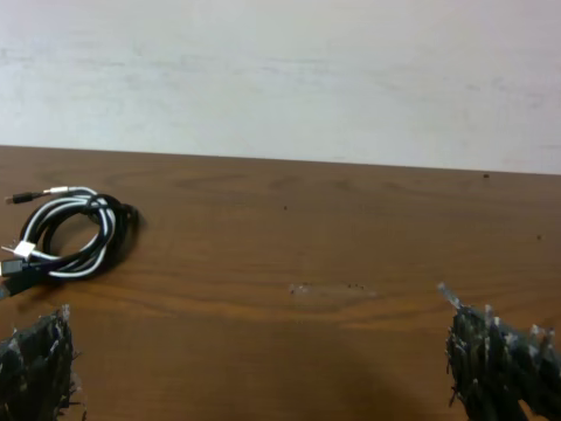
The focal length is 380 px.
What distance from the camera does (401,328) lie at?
1.073 ft

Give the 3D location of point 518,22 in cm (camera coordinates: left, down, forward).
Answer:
(-31.7, -25.1, 52.7)

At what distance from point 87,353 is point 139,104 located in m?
0.404

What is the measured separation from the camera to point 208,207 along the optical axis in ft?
1.544

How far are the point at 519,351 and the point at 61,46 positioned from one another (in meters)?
0.634

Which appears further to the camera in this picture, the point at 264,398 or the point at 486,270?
the point at 486,270

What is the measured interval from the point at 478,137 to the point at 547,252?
8.84 inches

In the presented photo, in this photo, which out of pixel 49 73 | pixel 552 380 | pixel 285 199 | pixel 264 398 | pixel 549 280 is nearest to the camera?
pixel 552 380

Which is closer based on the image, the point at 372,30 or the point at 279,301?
the point at 279,301

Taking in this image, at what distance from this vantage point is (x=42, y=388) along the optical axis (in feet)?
0.263

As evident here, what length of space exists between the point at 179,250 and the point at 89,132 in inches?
12.78

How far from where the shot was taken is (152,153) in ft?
1.974

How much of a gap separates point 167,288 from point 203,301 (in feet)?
0.124

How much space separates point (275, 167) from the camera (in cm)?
59.0

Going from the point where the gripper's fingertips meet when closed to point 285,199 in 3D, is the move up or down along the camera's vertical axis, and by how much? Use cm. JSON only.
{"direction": "up", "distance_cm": 4.9}

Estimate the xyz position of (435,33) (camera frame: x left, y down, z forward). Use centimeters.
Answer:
(-21.0, -24.2, 53.0)

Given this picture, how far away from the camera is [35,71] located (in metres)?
0.539

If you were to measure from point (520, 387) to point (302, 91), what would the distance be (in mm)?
532

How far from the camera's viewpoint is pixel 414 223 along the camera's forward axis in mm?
476

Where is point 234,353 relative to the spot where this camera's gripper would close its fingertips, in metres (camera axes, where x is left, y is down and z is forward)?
(0.028, 0.075, 0.194)

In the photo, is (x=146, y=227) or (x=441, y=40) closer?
(x=146, y=227)

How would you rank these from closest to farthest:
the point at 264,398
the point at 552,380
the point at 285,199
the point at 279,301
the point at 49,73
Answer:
the point at 552,380
the point at 264,398
the point at 279,301
the point at 285,199
the point at 49,73

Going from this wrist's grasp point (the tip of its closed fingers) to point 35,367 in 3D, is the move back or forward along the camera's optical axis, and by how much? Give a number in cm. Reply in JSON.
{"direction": "back", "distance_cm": 1.8}

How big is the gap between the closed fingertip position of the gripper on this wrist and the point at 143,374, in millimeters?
210

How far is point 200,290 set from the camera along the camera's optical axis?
1.127ft

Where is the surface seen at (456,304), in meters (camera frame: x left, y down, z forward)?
(-0.160, 0.086, 0.358)

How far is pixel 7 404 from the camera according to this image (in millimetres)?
70
